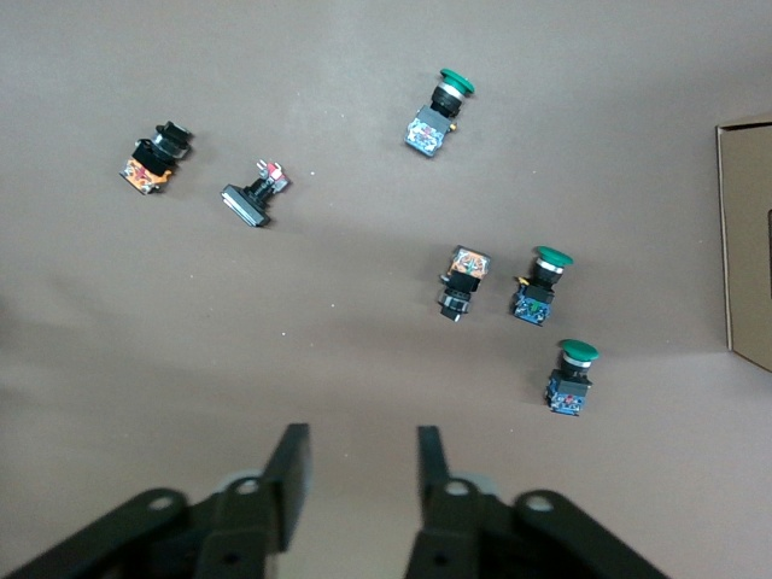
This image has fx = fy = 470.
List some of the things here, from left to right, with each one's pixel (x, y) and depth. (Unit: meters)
1. green push button switch: [460, 82]; 0.436 m
2. green push button switch: [556, 258]; 0.472 m
3. green push button switch: [580, 351]; 0.497 m

